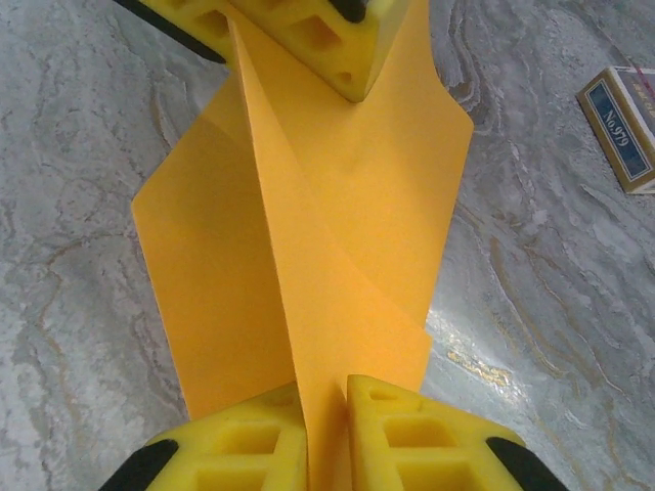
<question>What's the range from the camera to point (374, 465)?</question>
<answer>Approximately 5.7 cm.</answer>
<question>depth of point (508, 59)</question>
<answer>Approximately 19.9 cm.</answer>
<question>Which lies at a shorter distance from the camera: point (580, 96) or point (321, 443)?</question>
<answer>Point (321, 443).</answer>
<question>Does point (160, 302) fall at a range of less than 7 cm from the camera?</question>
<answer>Nope.</answer>
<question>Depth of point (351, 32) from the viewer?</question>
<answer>Approximately 7.4 cm.</answer>
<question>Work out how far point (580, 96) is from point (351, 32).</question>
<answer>Approximately 17.8 cm.</answer>
